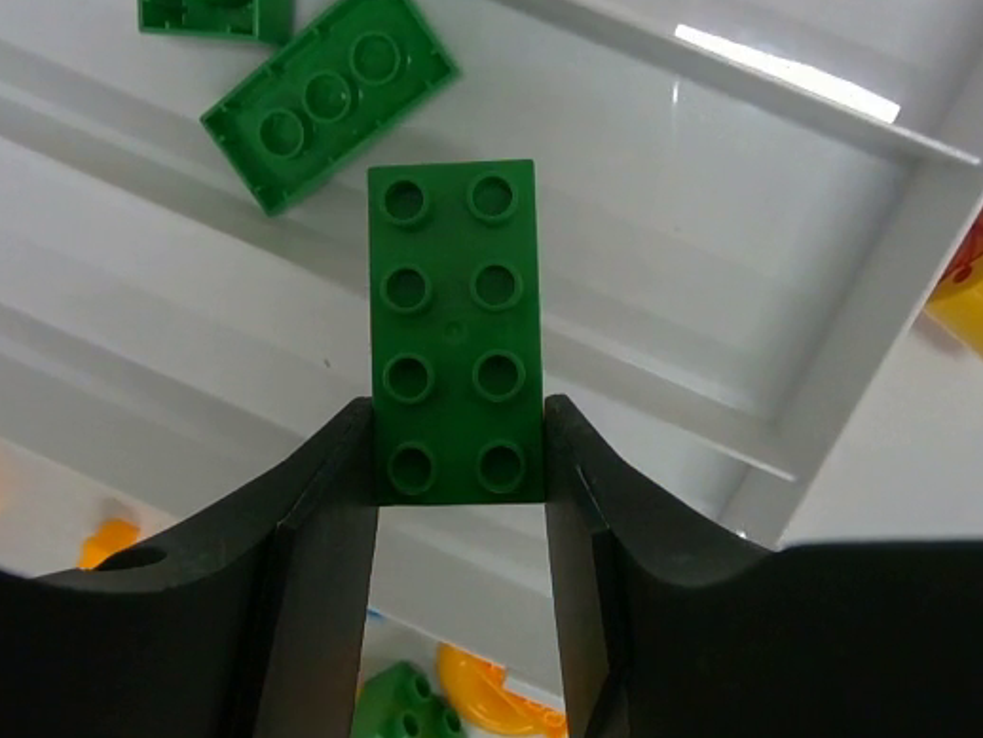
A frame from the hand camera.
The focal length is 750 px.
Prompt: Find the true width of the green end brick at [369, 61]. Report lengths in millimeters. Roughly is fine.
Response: 30 mm.

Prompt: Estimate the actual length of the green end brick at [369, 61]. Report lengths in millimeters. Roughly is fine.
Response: 62 mm.

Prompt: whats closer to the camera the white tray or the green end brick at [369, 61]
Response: The green end brick.

